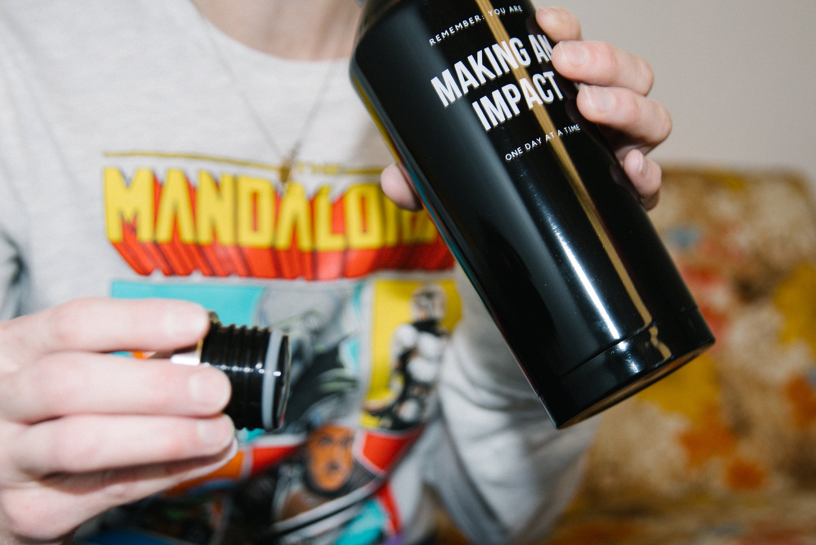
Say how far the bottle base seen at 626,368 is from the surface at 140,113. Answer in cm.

Just about 27.7 cm.

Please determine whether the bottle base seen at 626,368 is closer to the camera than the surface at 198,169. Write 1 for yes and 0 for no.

1

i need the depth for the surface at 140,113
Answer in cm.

It's roughly 36.7 cm from the lens.

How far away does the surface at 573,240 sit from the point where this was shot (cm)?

Estimated at 26.6 cm.

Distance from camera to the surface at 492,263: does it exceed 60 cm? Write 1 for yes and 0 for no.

0

